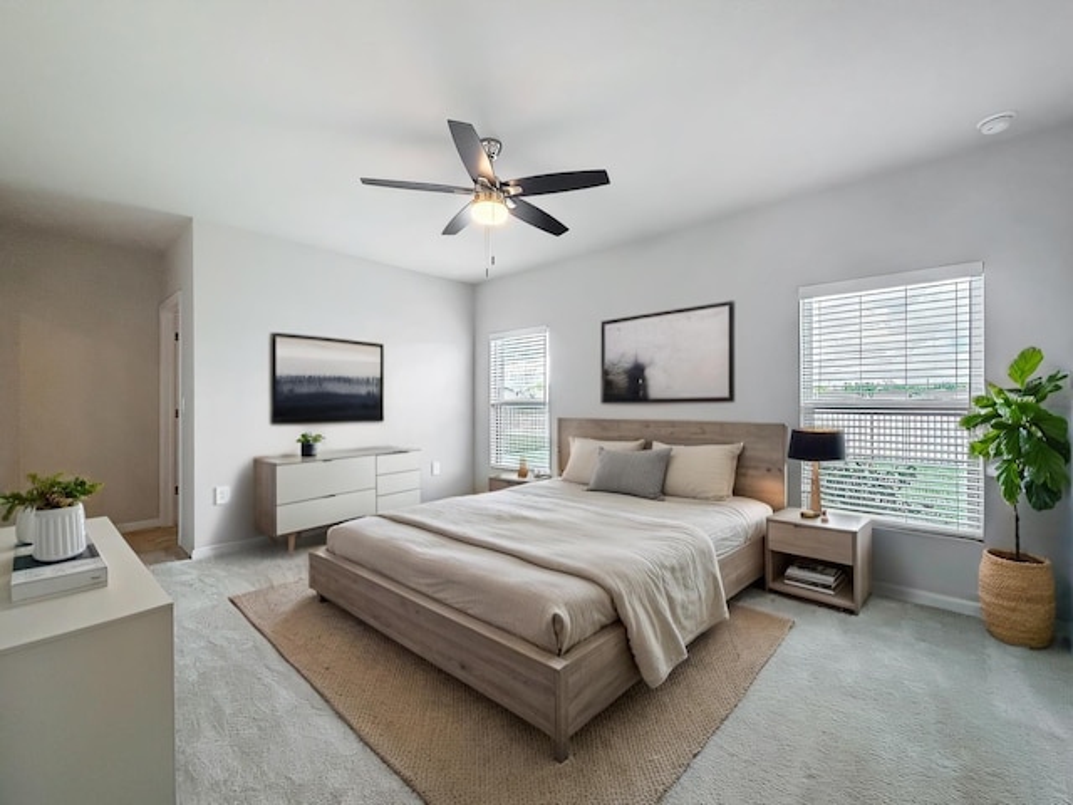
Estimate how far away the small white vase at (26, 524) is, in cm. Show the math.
Endpoints: (24, 506), (24, 545)
Actual size ≈ 12.8 cm
Size in the image = 545 - 506 = 39 px
Focal length ≈ 490 px
Distance = focal length · actual size / size in the image = 490 · 12.8 / 39 = 160.8 cm
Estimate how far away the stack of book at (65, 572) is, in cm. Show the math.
Endpoints: (10, 580), (105, 564)
Actual size ≈ 27.0 cm
Size in the image = √((105 - 10)² + (580 - 564)²) = 96 px
Distance = focal length · actual size / size in the image = 490 · 27.0 / 96 = 137.8 cm
